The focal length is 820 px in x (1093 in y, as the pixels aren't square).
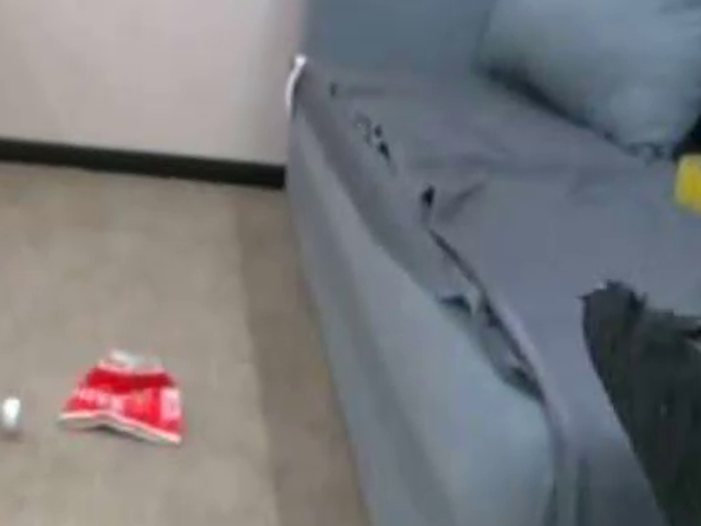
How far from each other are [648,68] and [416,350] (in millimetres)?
721

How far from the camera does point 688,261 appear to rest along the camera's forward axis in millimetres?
945

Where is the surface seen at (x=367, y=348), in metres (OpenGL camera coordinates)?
(0.016, -0.079, -1.016)

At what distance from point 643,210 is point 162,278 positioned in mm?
844

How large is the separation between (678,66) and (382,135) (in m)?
0.463

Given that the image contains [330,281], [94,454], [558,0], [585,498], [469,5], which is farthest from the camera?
[469,5]

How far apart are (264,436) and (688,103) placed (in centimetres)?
72.2

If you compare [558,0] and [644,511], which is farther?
[558,0]

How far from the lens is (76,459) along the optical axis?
3.363 feet

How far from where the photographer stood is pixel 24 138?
195.6 centimetres

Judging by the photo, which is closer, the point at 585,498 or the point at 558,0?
the point at 585,498

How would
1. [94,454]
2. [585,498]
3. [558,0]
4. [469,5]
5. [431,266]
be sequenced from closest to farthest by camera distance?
[585,498] < [431,266] < [94,454] < [558,0] < [469,5]

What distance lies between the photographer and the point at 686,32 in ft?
4.389

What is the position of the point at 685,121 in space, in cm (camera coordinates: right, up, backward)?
(47.7, 15.3, -134.3)

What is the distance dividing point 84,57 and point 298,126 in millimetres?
670

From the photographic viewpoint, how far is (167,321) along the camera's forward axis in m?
1.403

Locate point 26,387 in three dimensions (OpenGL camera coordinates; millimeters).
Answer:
(-475, -138, -1140)

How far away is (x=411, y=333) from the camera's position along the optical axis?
0.815 meters

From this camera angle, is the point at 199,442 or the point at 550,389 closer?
the point at 550,389

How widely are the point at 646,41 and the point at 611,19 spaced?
0.086m

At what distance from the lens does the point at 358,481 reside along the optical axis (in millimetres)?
1085

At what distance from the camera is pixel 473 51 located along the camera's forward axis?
6.282ft

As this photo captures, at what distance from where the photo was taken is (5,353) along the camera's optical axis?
3.964 ft
